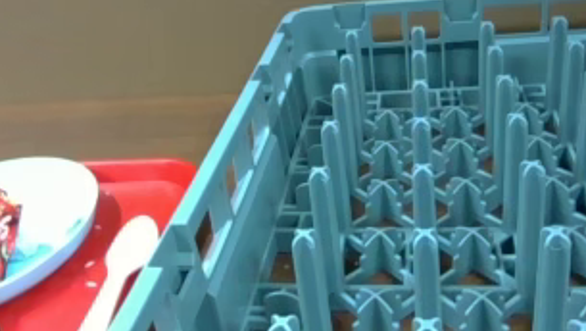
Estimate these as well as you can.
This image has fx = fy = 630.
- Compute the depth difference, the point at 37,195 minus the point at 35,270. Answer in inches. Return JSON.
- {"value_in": 3.6}
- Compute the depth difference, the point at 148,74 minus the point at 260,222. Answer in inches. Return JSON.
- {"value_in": 10.7}
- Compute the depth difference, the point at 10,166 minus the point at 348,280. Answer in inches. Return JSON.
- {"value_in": 6.3}
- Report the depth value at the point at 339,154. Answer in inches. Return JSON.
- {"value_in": 14.6}
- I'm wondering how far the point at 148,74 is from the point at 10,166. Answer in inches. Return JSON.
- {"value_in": 7.4}
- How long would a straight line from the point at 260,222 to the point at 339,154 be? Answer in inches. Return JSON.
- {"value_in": 2.6}
